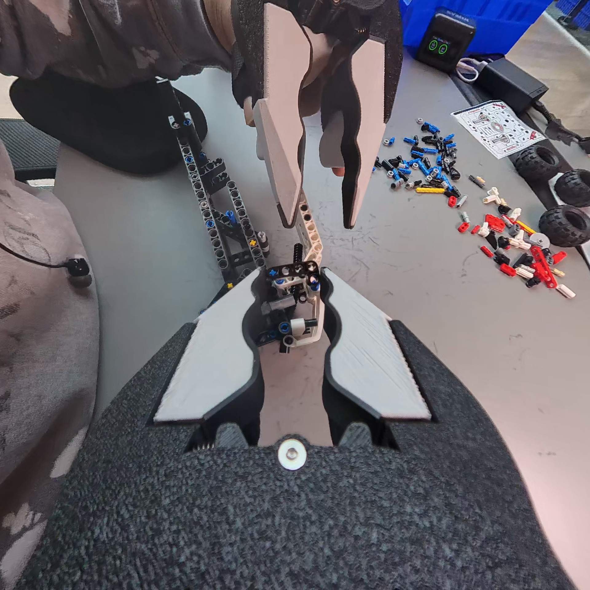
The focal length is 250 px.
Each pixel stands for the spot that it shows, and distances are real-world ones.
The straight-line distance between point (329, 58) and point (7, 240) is 224 mm.
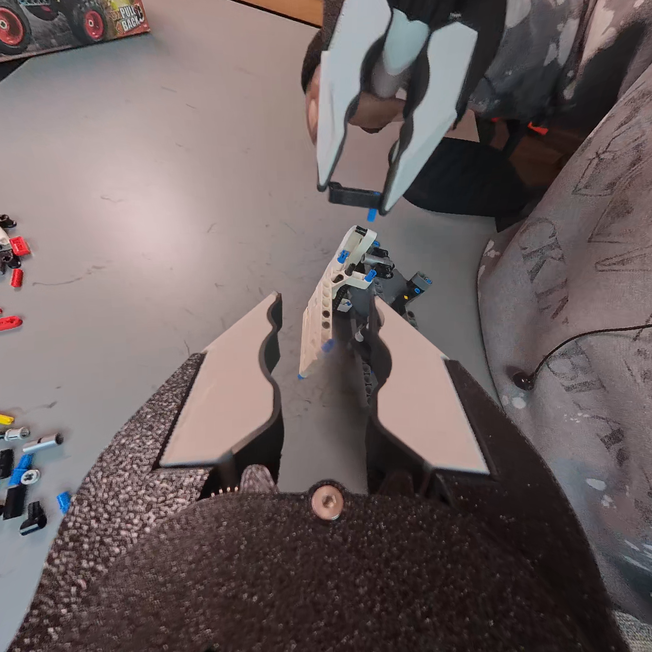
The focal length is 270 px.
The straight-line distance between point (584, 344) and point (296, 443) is 214 mm.
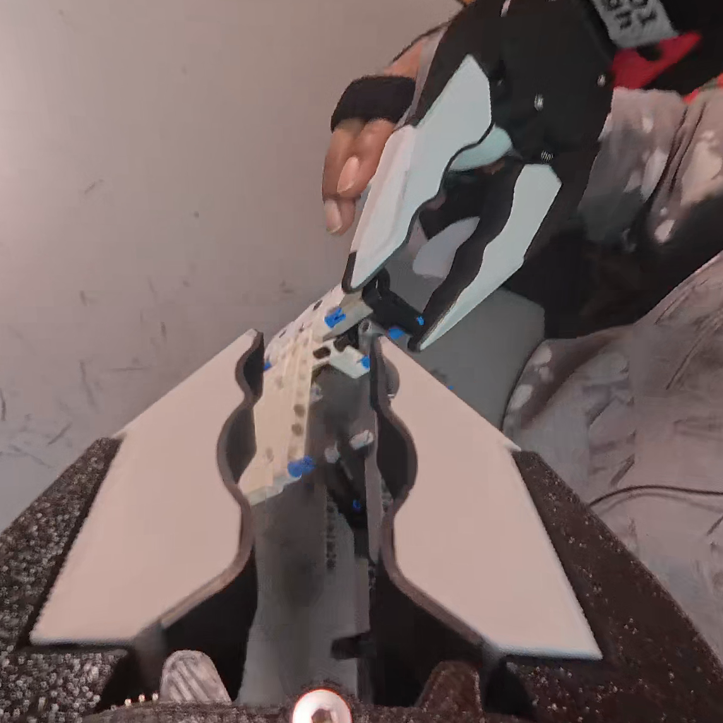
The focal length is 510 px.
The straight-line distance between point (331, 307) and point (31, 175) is 164 mm.
